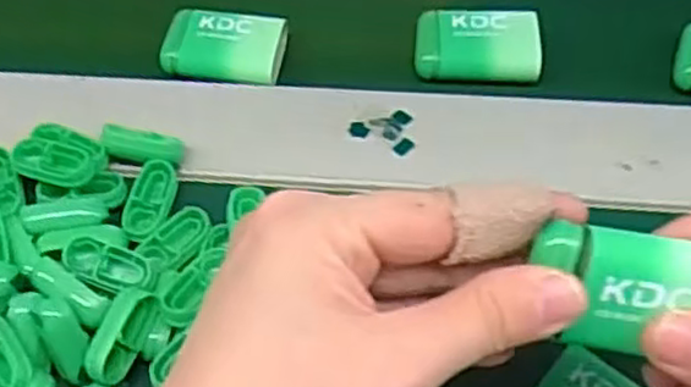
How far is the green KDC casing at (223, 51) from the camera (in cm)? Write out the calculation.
Edges: (163, 41), (284, 52)
Actual span ≈ 5.3 cm
Span in the image = √((284 − 163)² + (52 − 41)²) = 121 px
Focal length ≈ 840 px
Depth = focal length × actual span ÷ span in the image = 840 × 5.3 ÷ 121 = 36.8 cm
